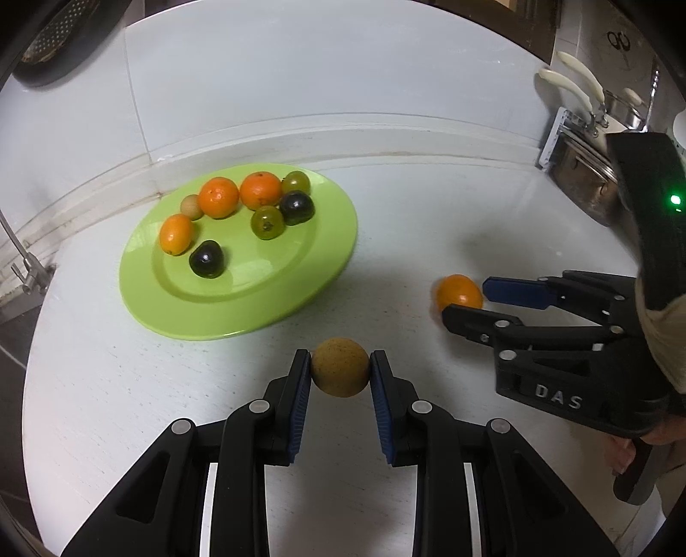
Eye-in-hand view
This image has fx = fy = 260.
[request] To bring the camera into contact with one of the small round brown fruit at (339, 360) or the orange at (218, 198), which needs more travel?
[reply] the orange
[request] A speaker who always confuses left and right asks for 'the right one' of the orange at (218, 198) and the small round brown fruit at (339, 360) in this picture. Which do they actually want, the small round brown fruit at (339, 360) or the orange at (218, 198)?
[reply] the orange
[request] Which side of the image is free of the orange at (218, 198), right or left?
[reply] right
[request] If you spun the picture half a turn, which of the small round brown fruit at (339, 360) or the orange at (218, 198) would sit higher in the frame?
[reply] the small round brown fruit
